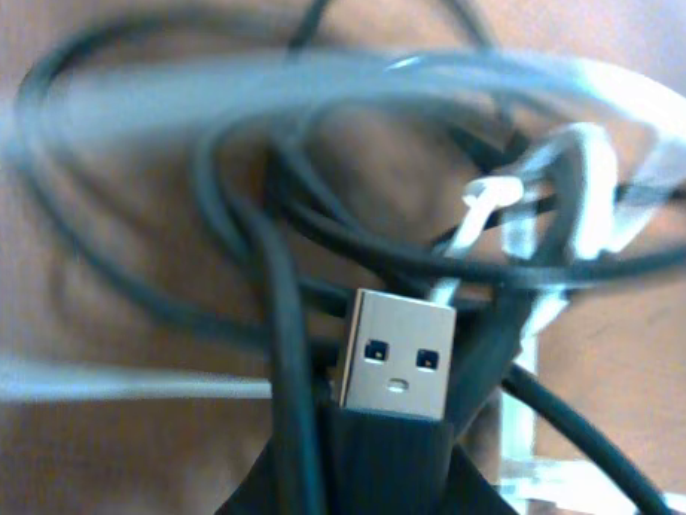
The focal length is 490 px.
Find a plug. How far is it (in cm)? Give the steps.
Pixel: (398, 350)
Edges: (347, 348), (450, 364)
Size in pixels = sqrt((450 - 347)^2 + (364 - 348)^2) = 104 px
Real size ≈ 1.7 cm
Distance = focal length * real size / size in pixels = 490 * 1.7 / 104 = 8.0 cm
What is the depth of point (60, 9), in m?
0.12
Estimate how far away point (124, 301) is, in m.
0.12
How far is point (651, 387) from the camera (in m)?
0.22
